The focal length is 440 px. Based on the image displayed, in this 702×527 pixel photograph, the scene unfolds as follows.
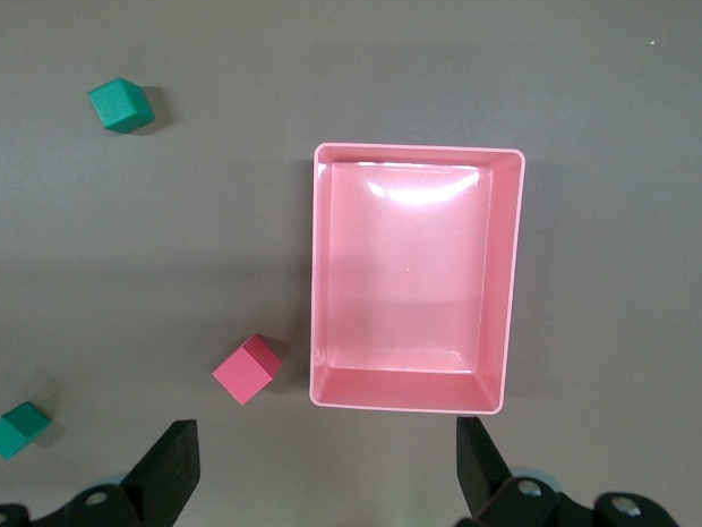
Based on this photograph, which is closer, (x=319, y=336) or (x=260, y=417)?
(x=319, y=336)

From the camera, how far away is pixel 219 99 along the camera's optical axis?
593 millimetres

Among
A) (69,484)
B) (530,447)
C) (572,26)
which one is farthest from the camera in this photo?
(69,484)

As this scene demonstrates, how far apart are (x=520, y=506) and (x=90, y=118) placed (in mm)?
697

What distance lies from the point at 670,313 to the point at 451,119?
407 millimetres

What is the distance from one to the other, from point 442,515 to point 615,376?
0.332m

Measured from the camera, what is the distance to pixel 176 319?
64.6 cm

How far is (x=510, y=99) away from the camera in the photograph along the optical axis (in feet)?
1.866

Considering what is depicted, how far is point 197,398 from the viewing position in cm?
66.3

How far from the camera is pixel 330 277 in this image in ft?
2.037

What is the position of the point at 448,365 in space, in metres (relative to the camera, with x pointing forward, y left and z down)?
(0.629, -0.141, 0.147)

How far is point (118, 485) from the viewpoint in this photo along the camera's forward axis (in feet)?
0.378

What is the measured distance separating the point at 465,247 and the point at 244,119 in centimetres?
34.9

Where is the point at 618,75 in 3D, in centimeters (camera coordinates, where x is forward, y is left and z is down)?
(55.5, -34.5, -24.2)

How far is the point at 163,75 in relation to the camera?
59.3 cm

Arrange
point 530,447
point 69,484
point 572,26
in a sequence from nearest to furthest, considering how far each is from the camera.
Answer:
point 572,26 → point 530,447 → point 69,484

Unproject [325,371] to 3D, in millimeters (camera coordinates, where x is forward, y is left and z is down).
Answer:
(609, 35, 150)

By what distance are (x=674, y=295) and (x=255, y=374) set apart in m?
0.584

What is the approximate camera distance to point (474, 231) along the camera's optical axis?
597mm

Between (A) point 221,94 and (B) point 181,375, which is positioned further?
(B) point 181,375

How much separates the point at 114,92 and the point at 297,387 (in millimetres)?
464

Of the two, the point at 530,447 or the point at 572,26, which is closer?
the point at 572,26

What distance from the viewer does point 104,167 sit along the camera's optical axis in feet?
2.025
